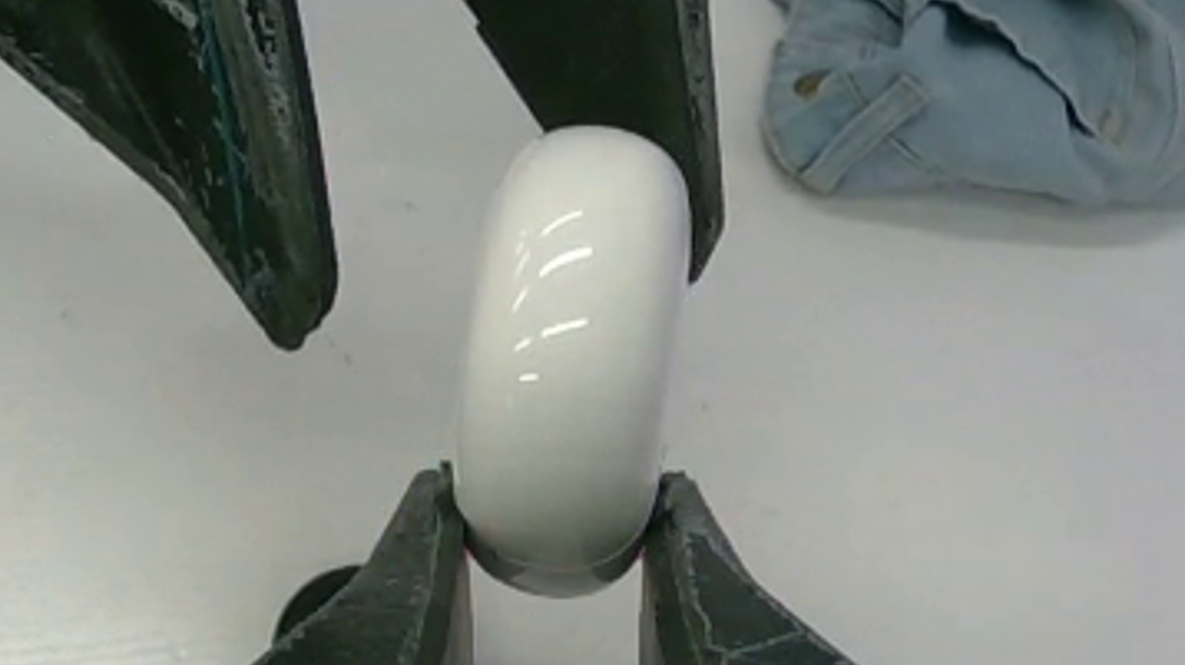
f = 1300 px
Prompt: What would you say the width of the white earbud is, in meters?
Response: 0.019

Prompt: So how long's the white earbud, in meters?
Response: 0.046

